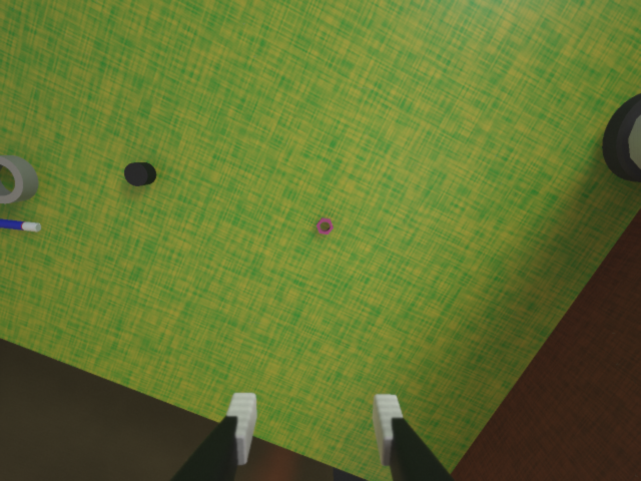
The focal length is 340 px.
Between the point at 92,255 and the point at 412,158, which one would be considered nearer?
the point at 412,158

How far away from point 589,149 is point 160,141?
441 millimetres

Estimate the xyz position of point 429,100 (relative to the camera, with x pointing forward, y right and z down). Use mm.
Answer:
(338, 108, -139)

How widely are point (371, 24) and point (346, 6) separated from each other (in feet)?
0.09

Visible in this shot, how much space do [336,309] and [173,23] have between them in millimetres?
334

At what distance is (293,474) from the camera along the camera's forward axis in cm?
78.1

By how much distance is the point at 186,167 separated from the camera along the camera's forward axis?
1.164 feet

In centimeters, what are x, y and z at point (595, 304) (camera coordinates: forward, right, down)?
(36.5, 29.6, 6.8)

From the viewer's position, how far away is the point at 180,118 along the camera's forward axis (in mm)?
343

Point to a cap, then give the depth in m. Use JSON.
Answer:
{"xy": [139, 173], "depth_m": 0.337}

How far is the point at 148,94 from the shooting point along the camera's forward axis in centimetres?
33.7

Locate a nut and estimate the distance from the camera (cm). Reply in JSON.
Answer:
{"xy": [327, 230], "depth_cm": 36.4}

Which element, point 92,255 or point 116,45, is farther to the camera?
point 92,255

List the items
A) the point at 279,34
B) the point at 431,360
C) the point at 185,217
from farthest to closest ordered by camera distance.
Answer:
1. the point at 431,360
2. the point at 185,217
3. the point at 279,34

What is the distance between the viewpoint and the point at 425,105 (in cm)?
33.9

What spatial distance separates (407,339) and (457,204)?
0.545 ft

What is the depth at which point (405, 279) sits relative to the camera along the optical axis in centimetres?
38.5

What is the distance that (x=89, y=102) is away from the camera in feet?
1.11

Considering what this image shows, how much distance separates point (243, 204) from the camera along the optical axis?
0.36 metres
